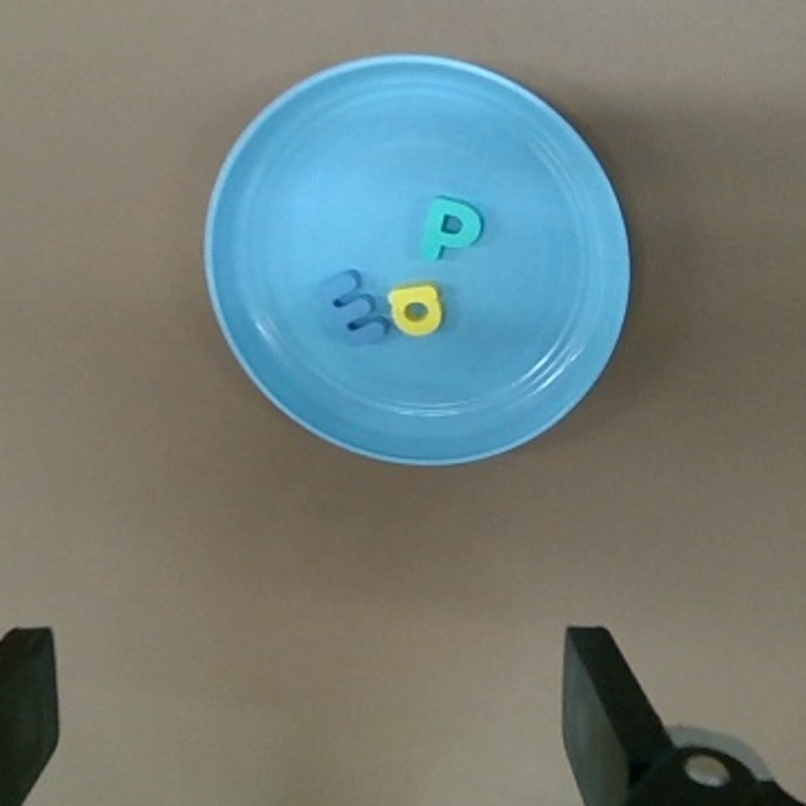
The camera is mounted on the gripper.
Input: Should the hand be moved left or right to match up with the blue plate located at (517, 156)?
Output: right
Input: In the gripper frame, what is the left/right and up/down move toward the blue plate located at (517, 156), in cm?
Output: 7.7 to the right, 11.6 up
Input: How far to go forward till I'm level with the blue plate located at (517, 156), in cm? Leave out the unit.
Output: 23.1
